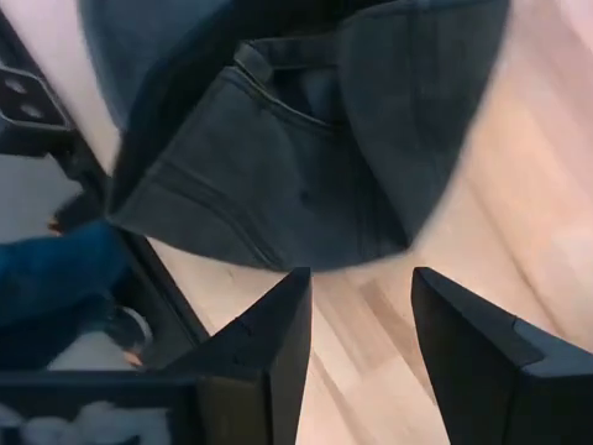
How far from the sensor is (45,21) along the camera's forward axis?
0.919ft

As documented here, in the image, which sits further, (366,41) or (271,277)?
(271,277)

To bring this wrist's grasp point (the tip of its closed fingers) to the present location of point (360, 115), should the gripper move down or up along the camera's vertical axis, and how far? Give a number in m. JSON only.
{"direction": "up", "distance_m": 0.068}

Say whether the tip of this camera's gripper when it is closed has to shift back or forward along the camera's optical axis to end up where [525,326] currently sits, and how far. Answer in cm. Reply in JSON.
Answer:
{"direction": "back", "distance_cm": 3.8}

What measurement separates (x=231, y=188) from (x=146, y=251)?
96mm

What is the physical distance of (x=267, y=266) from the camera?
0.22m

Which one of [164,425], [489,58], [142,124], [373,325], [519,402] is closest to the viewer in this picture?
[164,425]

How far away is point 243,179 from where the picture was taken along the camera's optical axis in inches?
8.48

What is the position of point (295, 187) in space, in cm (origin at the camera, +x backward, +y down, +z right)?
(-22.2, -1.9, 0.0)

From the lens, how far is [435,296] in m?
0.09

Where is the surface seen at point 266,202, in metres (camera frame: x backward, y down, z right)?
(-0.219, -0.011, -0.016)

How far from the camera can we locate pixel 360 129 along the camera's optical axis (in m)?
0.19

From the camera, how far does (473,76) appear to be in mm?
169

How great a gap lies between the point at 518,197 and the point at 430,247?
5.5 cm

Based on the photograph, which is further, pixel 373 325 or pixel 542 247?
pixel 373 325

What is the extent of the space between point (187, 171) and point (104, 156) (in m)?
0.10

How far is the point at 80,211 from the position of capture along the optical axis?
0.28m

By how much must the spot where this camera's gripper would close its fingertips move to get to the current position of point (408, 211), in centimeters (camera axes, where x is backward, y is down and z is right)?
(-9.4, -2.4, 3.7)

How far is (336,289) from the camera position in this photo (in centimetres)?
24.3

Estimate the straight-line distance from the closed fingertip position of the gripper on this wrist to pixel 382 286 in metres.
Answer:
0.13

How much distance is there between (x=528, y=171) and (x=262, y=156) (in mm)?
145

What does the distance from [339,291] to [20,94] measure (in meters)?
0.22

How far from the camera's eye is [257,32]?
0.22m

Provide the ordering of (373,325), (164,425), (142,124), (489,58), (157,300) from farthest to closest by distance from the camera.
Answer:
(157,300) > (373,325) > (142,124) > (489,58) > (164,425)

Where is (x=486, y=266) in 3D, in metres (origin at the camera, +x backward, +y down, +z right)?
(-0.219, 0.025, 0.108)

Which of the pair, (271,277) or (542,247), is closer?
(542,247)
